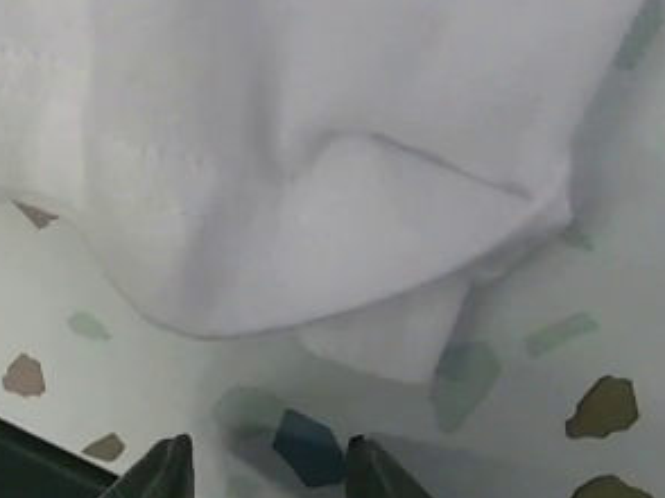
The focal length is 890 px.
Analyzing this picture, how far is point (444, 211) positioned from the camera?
0.398 feet

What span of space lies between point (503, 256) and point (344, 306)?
24 millimetres

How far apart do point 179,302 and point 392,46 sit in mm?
46

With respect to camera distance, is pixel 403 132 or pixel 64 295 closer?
pixel 403 132

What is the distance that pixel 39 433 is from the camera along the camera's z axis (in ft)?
0.56

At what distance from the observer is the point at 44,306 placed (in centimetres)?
15.9

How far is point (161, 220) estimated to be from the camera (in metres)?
0.12

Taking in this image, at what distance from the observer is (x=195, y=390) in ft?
0.51

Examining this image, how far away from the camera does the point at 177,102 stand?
122mm

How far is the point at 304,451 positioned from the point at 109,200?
5.6 cm

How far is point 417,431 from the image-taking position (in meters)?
0.14

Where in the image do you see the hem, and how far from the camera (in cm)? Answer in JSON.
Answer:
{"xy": [191, 311], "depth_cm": 12.9}

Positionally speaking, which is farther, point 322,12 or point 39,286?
point 39,286

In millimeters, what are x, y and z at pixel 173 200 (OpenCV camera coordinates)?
(-22, -7, 124)

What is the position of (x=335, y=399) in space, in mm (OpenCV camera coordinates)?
(0, 25, 147)

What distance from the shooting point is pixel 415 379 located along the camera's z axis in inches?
5.46

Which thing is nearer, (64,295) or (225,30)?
(225,30)

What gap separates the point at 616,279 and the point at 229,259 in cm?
5.4
